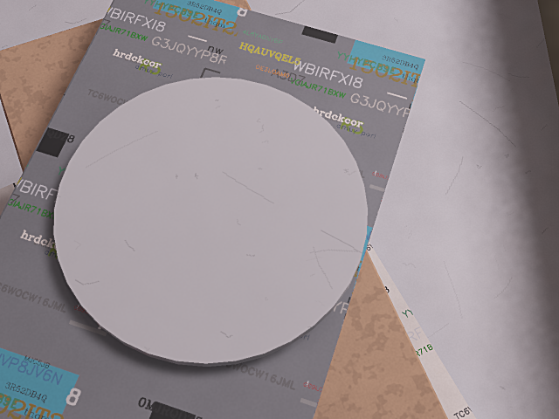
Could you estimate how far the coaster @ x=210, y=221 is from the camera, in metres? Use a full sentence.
Seen from the camera, the coaster @ x=210, y=221 lies at a depth of 0.266 m.
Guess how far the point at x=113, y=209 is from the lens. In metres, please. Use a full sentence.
The z-distance from the camera to the point at x=113, y=209 is 0.268 m.
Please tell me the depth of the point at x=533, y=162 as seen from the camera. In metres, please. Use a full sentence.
The estimated depth of the point at x=533, y=162 from the camera is 0.426 m.
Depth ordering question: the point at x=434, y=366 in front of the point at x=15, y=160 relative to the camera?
yes
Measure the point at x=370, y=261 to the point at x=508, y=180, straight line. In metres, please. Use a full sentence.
The Euclidean distance from the point at x=370, y=261 to the point at x=508, y=180 measures 0.165 m.
